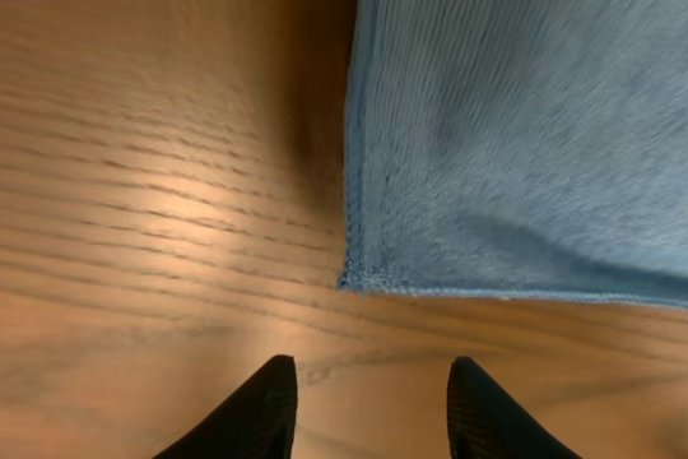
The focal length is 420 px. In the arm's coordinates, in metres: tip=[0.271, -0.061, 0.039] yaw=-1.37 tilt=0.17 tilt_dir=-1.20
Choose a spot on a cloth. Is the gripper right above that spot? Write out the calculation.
Cloth: at (559, 121)
Going straight down, the gripper lands at: (341, 265)
Error right in the image: about 0.072 m
Error up in the image: about 0.048 m
Image right, in the arm's axes = (cos(yaw), sin(yaw)) = (cos(-1.37), sin(-1.37)) = (0.199, -0.980)
Image up, in the arm's axes = (-sin(yaw), cos(yaw)) = (0.980, 0.199)
Move = error right * image right + error up * image up = 0.072 * (0.199, -0.980) + 0.048 * (0.980, 0.199) = (0.061, -0.061) m
Goal = tip + move = (0.271, -0.061) + (0.061, -0.061) = (0.332, -0.122) m
Length of the move = sqrt(0.061^2 + (-0.061)^2) = 0.086 m
Lined up (within 0.02 m)? 0.086 >= 0.02, so no
